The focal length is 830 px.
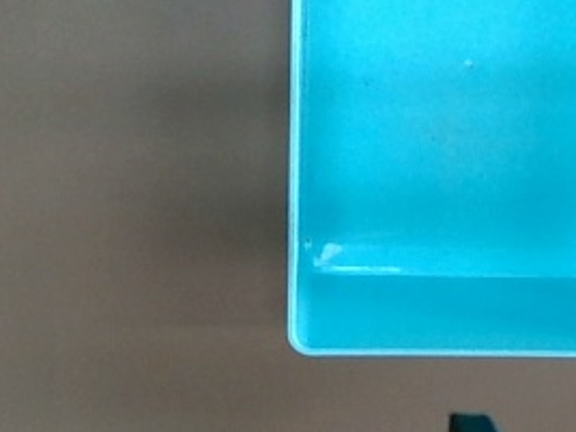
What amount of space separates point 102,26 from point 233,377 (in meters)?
0.269

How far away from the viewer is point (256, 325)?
1.997 feet

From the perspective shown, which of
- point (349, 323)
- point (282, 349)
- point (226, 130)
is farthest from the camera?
point (282, 349)

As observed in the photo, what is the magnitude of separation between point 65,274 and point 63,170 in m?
0.077

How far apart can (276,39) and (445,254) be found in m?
0.191

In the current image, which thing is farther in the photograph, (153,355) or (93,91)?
(153,355)

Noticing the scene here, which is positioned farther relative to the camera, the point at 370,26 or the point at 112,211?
the point at 112,211

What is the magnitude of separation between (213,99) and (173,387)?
21.8cm

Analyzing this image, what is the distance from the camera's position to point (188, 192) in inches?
22.69

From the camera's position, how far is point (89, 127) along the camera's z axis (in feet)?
1.844

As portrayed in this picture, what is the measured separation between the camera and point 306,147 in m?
0.564

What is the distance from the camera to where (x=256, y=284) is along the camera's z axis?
598mm

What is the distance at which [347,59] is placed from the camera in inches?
21.44

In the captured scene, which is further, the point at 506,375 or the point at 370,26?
the point at 506,375

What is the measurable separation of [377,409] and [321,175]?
0.184 metres

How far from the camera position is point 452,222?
22.89 inches

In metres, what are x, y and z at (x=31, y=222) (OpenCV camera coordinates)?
(-0.181, 0.004, 0.584)

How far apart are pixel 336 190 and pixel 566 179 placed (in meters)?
0.156

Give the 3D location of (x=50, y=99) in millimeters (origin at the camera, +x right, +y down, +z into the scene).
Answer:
(-161, -79, 556)

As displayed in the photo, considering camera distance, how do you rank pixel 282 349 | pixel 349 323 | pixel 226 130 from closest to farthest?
pixel 349 323 < pixel 226 130 < pixel 282 349

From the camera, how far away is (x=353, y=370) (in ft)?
2.033

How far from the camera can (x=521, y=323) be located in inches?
20.88

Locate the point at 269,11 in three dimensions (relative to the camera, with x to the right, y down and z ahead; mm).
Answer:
(-12, -134, 536)
